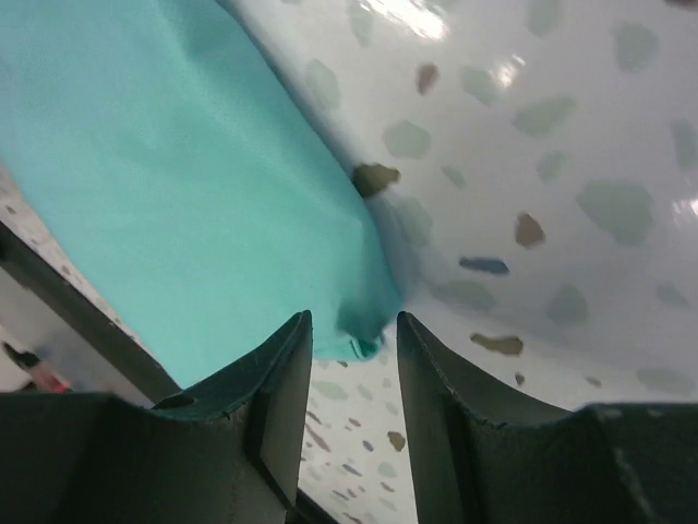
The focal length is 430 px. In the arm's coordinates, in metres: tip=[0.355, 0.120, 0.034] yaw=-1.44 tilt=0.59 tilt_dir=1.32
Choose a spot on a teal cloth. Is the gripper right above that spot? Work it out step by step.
Teal cloth: pixel (156, 142)
Where the gripper would land: (370, 300)
Gap right in the picture ≈ -0.088 m
Gap up in the picture ≈ 0.045 m
Picture right, in the arm's axes = (cos(yaw), sin(yaw)) = (cos(-1.44), sin(-1.44)) = (0.130, -0.991)
Picture up, in the arm's axes = (-sin(yaw), cos(yaw)) = (0.991, 0.130)
Move = gap right * picture right + gap up * picture up = -0.088 * (0.130, -0.991) + 0.045 * (0.991, 0.130) = (0.033, 0.093) m
New position = tip + move = (0.355, 0.120) + (0.033, 0.093) = (0.388, 0.213) m
Length of the move = sqrt(0.033^2 + 0.093^2) = 0.099 m
Lined up (within 0.02 m)? 0.099 >= 0.02, so no
